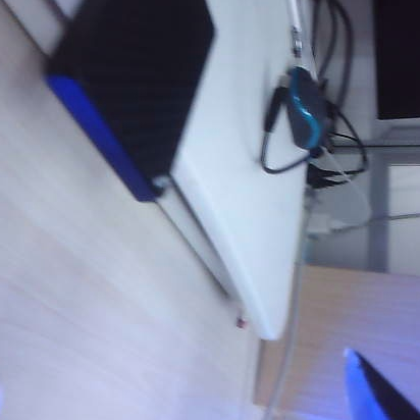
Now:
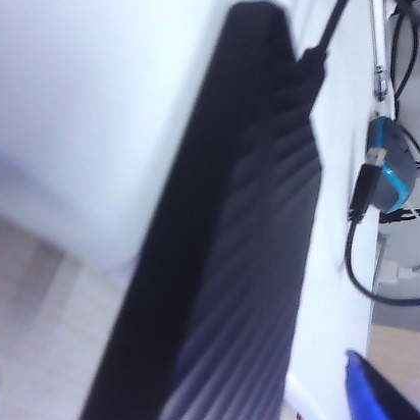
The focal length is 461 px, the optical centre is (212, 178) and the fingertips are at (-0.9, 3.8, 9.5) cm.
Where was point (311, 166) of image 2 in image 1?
[203, 12]
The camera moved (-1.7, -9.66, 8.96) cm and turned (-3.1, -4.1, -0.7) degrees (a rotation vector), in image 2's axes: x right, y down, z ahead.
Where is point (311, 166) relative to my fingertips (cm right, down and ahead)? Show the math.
In image 1: (203, 12)
Lens distortion: small
With the camera's turn undone = (203, 12) rotated by (3.1, 4.1, 0.7) degrees = (238, -17)
Parallax in y = -17 - 166 = -183 px
Pixels from centre = -17 - 178 = -195 px
Depth = (focal length * move down - pixels from centre * move ahead) / parallax = (461 * (-9.66) - (-195) * 8.96) / (-183) = (-4453.26 - (-1747.2)) / (-183) = -2706.06 / (-183) = 14.8 cm
Right of the camera = (x - centre x) * depth / focal length = (311 - 212) * 14.8 / 461 = 3.2 cm
Down from the camera = (y - centre y) * depth / focal length = (166 - 178) * 14.8 / 461 = -0.4 cm
From the fingertips = (right, down, depth) - fingertips = (3.2, -0.4, 14.8) - (-0.9, 3.8, 9.5) = (4.1, -4.2, 5.3) cm
Between the fingers? no
